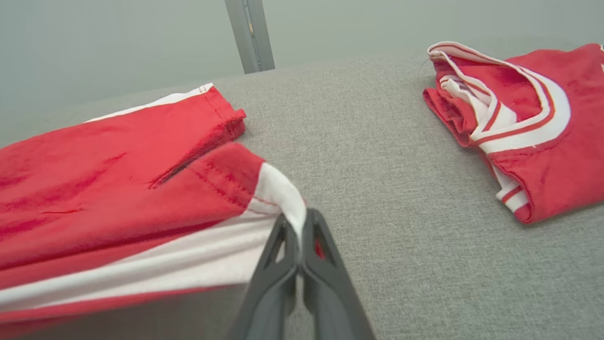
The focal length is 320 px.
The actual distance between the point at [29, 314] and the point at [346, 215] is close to 167 mm.
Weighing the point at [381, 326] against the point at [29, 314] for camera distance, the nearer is the point at [29, 314].
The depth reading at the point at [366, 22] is 733 mm.
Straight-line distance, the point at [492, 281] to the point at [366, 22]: 682 mm.
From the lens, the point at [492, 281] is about 168 mm away.
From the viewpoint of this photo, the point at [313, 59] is 771 mm away.
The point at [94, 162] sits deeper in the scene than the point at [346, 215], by 49 mm.
